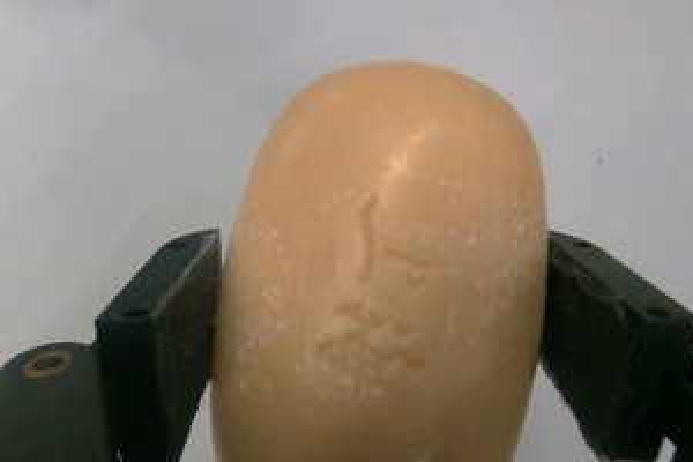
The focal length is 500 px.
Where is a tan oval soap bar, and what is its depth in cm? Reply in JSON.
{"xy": [384, 289], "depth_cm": 7.6}
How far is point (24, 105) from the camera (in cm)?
18.3
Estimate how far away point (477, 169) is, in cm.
8.2
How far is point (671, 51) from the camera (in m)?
0.179
